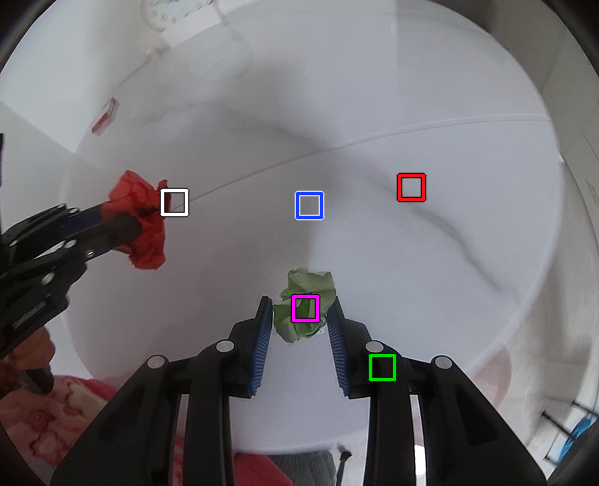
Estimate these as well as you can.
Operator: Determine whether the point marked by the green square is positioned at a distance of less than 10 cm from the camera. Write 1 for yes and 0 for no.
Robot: 1
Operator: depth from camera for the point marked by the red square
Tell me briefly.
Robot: Roughly 16.3 cm from the viewpoint.
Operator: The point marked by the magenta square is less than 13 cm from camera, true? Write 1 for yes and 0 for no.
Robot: 1
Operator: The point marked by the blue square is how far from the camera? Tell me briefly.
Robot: Approximately 18.0 cm.
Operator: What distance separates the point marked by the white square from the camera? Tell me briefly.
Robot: About 22.1 cm.
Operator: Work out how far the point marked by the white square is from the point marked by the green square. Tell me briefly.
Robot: Around 24.2 cm.
